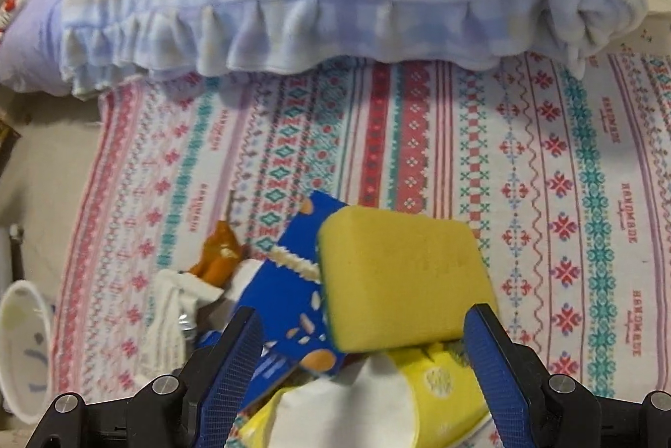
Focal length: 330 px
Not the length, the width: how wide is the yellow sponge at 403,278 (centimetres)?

It's about 5.8cm across.

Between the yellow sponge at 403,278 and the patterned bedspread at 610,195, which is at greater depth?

The patterned bedspread lies farther out.

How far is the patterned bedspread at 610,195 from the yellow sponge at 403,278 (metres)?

About 0.149m apart.

